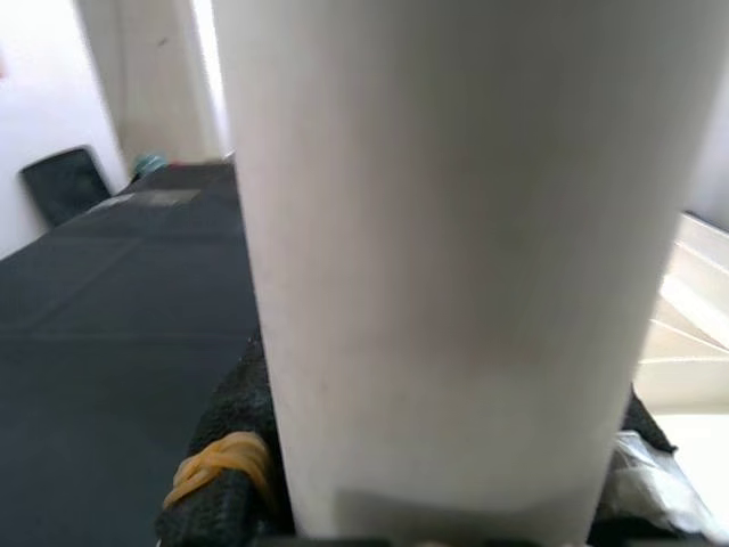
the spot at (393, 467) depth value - 62 millimetres
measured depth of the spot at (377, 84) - 43 millimetres
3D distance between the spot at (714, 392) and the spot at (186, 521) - 359 millimetres
